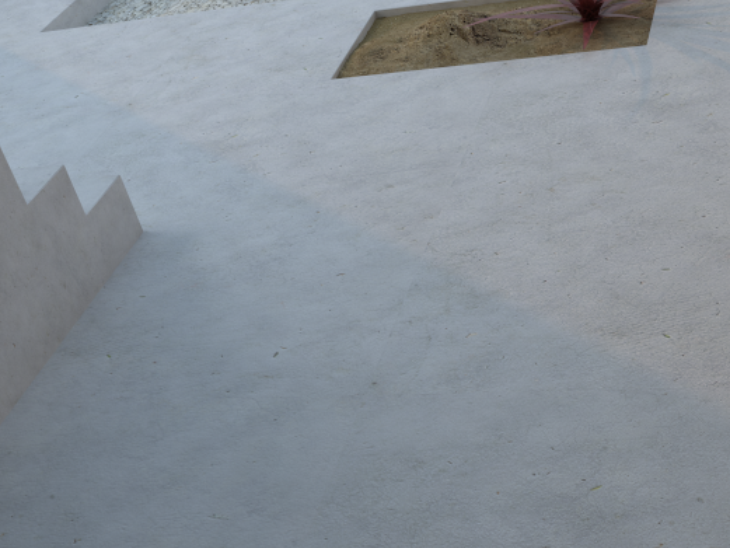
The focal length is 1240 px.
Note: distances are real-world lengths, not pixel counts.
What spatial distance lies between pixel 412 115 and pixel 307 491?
5.22 feet

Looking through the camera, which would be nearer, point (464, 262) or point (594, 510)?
point (594, 510)

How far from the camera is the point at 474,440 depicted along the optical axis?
239 centimetres

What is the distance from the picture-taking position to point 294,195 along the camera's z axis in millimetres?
3439

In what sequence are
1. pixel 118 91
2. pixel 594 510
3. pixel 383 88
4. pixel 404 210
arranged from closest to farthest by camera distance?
pixel 594 510 → pixel 404 210 → pixel 383 88 → pixel 118 91

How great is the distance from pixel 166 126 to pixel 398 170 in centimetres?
100

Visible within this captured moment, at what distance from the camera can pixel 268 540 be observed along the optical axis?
230cm

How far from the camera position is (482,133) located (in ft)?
11.4

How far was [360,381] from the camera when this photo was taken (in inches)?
104

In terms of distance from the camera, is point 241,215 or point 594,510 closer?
point 594,510

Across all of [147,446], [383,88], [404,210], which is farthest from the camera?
[383,88]

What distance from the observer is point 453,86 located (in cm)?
379

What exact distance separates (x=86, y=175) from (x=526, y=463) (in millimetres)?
2081

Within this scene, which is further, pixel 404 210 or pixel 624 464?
pixel 404 210

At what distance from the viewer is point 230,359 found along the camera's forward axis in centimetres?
284

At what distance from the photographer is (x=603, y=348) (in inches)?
99.5

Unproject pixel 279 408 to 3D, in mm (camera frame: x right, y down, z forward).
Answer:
(-181, 287, 2634)

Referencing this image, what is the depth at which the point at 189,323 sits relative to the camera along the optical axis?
3.02m

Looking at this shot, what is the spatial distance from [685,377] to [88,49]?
126 inches

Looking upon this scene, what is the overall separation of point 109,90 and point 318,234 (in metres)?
1.56

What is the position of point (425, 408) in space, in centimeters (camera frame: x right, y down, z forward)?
(12, 27, 251)

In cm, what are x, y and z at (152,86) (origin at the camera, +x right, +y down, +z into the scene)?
(-74, -65, 440)

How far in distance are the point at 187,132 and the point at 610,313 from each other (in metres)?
1.82
